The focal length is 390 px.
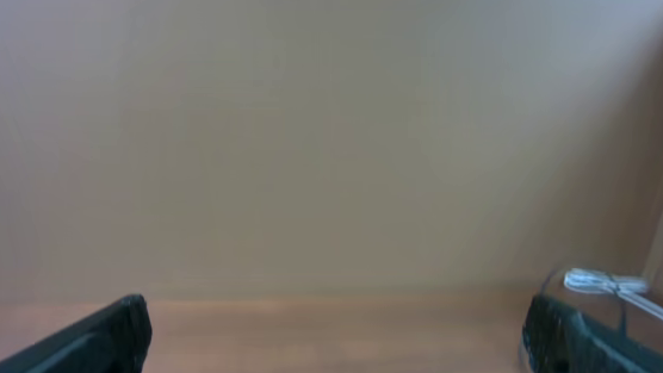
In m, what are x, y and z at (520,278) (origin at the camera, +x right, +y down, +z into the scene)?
(0.423, 0.206, 0.855)

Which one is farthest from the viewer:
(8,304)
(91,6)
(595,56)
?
(595,56)

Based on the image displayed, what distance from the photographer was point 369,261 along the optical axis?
749 mm

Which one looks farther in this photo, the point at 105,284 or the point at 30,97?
the point at 105,284

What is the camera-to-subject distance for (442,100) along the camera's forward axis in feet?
2.276

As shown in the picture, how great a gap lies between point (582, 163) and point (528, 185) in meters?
0.139

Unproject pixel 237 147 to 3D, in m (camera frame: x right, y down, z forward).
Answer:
(-0.152, -0.064, 0.631)

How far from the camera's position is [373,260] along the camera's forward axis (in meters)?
0.750

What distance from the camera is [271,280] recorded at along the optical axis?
71.0 cm

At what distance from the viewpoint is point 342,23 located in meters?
0.614

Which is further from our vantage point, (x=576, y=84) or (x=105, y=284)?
(x=576, y=84)

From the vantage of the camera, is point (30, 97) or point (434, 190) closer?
point (30, 97)

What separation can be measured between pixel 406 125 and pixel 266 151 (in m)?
0.251

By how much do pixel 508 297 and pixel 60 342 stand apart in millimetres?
867

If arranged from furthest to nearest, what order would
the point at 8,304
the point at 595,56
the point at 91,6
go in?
the point at 595,56, the point at 8,304, the point at 91,6

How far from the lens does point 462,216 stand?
2.536 ft

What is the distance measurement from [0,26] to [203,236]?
1.299ft

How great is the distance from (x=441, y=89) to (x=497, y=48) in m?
0.133

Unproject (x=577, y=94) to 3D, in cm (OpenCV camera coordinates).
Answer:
(50.1, -18.7, 76.4)

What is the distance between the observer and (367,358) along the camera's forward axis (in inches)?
22.75

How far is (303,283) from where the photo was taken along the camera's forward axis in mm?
726

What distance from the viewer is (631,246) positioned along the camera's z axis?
35.71 inches

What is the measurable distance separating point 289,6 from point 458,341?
60.3 centimetres
